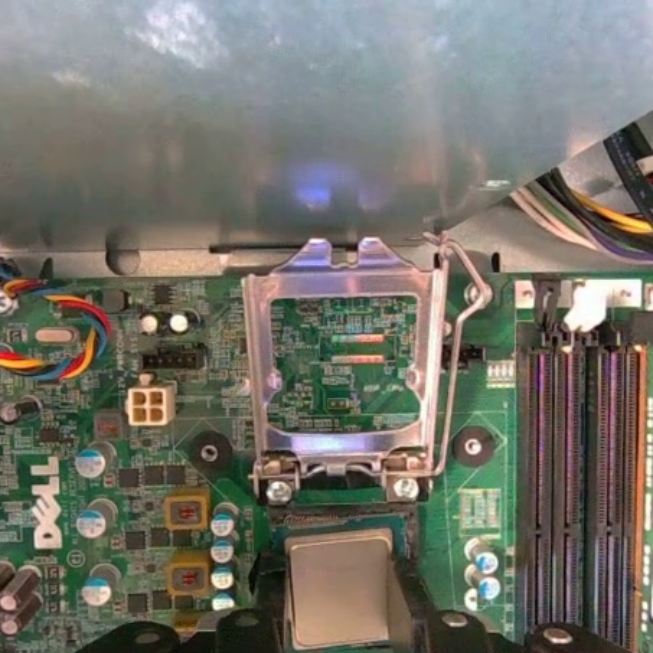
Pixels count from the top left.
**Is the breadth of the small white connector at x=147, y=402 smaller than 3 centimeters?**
yes

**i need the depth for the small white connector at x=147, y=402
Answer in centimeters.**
14.8 centimeters

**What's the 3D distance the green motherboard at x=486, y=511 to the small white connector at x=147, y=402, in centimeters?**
10.2 centimeters

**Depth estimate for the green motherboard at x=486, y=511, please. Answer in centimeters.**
16.7 centimeters

